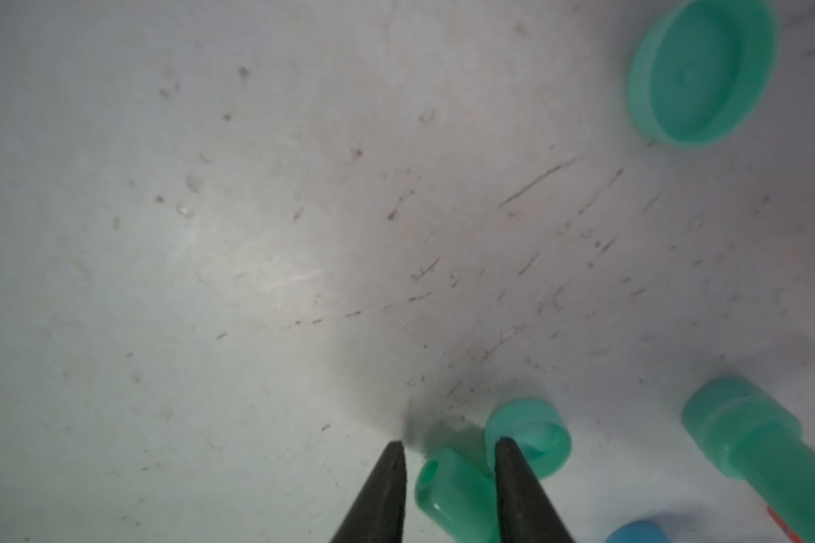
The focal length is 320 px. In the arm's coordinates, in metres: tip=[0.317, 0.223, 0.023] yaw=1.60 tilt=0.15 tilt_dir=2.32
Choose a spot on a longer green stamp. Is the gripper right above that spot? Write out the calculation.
Longer green stamp: at (780, 472)
Where the gripper would land: (450, 457)
Error right in the picture ≈ 0.088 m
Error up in the picture ≈ 0.004 m
Picture right, in the arm's axes = (cos(yaw), sin(yaw)) = (cos(1.60), sin(1.60)) = (-0.029, 1.000)
Picture up, in the arm's axes = (-sin(yaw), cos(yaw)) = (-1.000, -0.029)
Move = error right × picture right + error up × picture up = 0.088 × (-0.029, 1.000) + 0.004 × (-1.000, -0.029) = (-0.007, 0.088) m
Goal = tip + move = (0.317, 0.223) + (-0.007, 0.088) = (0.310, 0.311) m
Distance to move = √((-0.007)² + 0.088²) = 0.088 m
Lined up (within 0.02 m)? 0.088 ≥ 0.02, so no
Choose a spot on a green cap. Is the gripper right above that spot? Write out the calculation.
Green cap: at (530, 437)
Where the gripper would land: (450, 457)
Error right in the picture ≈ 0.026 m
Error up in the picture ≈ 0.000 m
Picture right, in the arm's axes = (cos(yaw), sin(yaw)) = (cos(1.60), sin(1.60)) = (-0.029, 1.000)
Picture up, in the arm's axes = (-sin(yaw), cos(yaw)) = (-1.000, -0.029)
Move = error right × picture right + error up × picture up = 0.026 × (-0.029, 1.000) + 0.000 × (-1.000, -0.029) = (-0.001, 0.026) m
Goal = tip + move = (0.317, 0.223) + (-0.001, 0.026) = (0.316, 0.249) m
Distance to move = √((-0.001)² + 0.026²) = 0.026 m
Lined up (within 0.02 m)? 0.026 ≥ 0.02, so no
